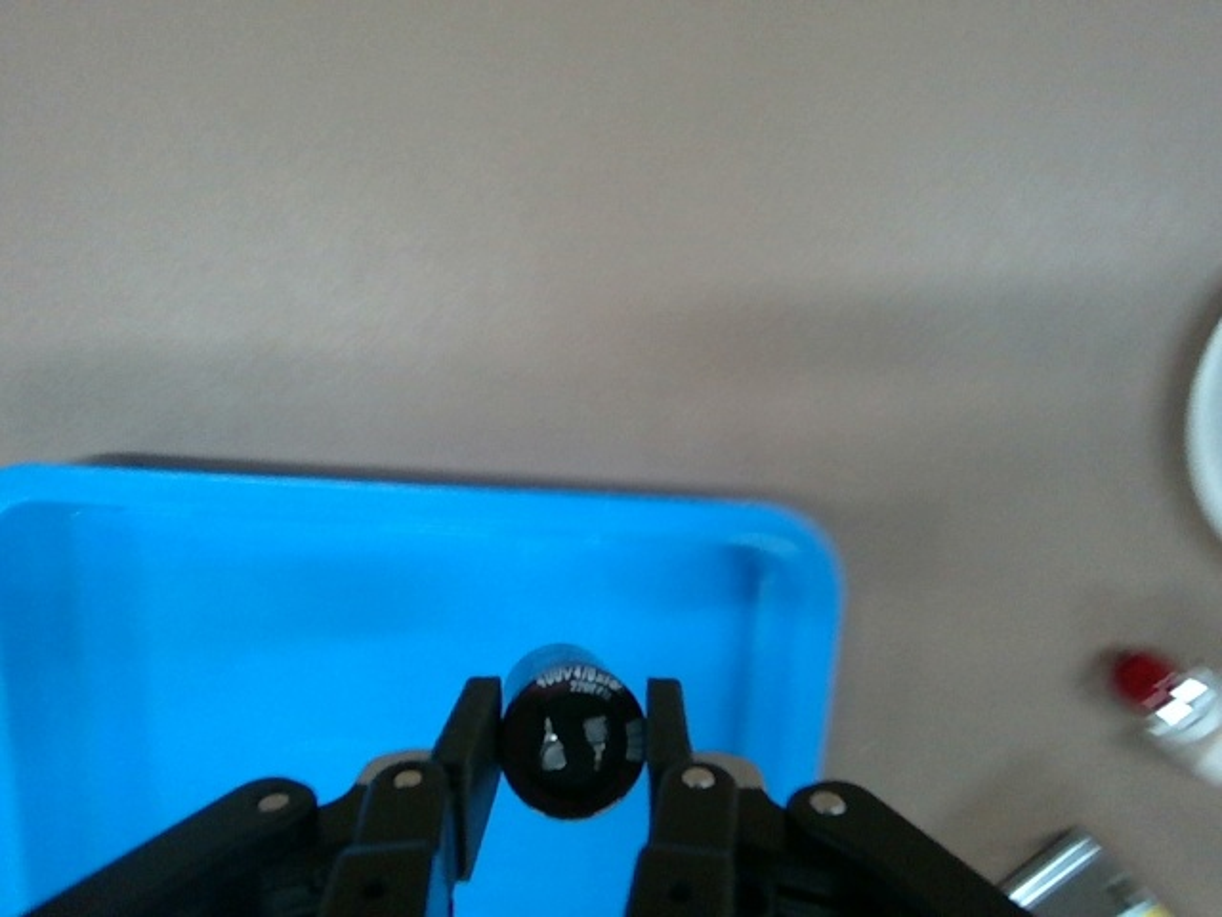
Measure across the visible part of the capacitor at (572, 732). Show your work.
True size: about 2.8 cm
Opposite edges: (501, 732), (644, 732)
Size in the image = 644 - 501 = 143 px
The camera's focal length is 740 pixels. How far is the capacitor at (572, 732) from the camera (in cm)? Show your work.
Depth = focal length * true size / size in the image = 740 * 2.8 / 143 = 14.5 cm
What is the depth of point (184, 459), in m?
0.29
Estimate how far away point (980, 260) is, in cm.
28.5
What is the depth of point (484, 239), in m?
0.28
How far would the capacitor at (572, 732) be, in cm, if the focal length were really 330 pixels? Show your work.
Depth = focal length * true size / size in the image = 330 * 2.8 / 143 = 6.5 cm
